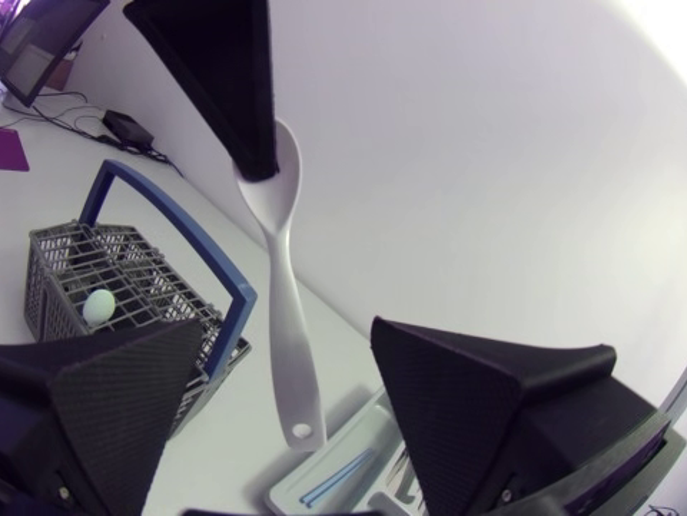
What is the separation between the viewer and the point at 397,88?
0.735 m

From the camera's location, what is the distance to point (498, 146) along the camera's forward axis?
26.57 inches

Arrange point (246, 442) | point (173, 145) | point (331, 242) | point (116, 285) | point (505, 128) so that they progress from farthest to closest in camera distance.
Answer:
1. point (173, 145)
2. point (331, 242)
3. point (505, 128)
4. point (246, 442)
5. point (116, 285)

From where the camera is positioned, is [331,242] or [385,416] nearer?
[385,416]

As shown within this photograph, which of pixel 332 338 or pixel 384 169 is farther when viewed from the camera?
pixel 384 169

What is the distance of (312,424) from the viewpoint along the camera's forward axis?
0.111 m

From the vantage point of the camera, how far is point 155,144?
1.012m

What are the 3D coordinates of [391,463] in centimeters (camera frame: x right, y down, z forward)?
(7.6, 27.7, 37.6)

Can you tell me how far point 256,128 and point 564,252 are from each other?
77.7cm

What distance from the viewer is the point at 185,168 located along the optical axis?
96.7cm

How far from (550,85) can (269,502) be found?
3.135 feet

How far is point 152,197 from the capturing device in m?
0.229

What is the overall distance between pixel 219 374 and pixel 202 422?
0.121 metres

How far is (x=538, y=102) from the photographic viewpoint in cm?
62.6

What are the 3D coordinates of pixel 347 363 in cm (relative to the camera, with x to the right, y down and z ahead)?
(1.2, 21.4, 64.1)

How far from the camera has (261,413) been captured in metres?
0.391

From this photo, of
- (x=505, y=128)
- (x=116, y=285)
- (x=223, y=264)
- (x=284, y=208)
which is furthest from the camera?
(x=505, y=128)

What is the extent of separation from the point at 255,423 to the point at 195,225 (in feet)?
0.904

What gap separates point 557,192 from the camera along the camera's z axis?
63.7 cm

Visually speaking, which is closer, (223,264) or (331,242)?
(223,264)

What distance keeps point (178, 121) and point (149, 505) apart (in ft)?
3.721

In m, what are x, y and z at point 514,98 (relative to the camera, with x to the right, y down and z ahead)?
(0.433, -0.372, 0.645)

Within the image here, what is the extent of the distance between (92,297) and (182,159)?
957 millimetres
